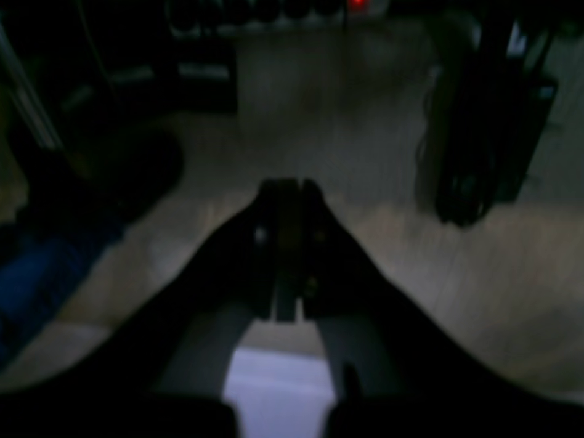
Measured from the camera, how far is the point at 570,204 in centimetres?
43.2

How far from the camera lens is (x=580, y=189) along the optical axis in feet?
1.371

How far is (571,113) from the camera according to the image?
14.40 inches

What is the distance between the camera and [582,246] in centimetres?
46.4
